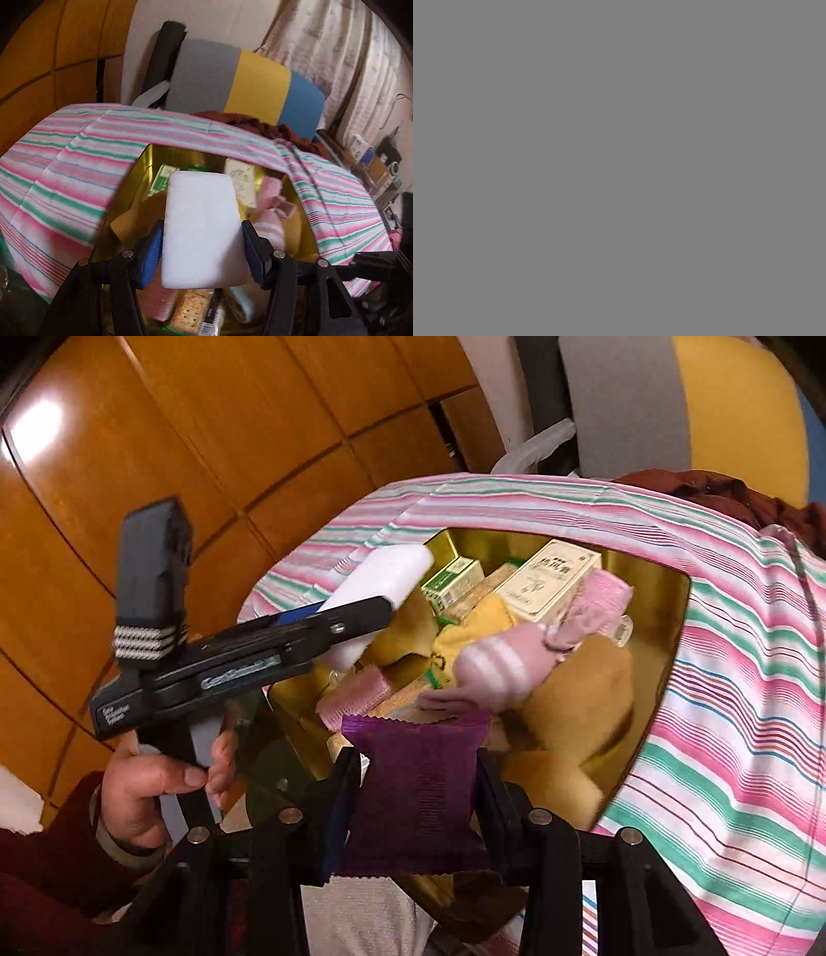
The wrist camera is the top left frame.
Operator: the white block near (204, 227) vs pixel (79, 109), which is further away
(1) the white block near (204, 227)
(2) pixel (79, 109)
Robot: 2
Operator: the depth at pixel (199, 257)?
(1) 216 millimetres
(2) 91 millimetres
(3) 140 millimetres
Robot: 2
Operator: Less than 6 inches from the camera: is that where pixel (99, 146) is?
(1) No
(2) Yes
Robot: 1
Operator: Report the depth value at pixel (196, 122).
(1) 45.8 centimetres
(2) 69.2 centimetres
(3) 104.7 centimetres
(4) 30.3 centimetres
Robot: 1
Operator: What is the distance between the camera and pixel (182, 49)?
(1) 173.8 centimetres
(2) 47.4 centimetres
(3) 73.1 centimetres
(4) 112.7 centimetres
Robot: 3
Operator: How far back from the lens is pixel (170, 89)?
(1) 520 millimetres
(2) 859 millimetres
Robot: 2
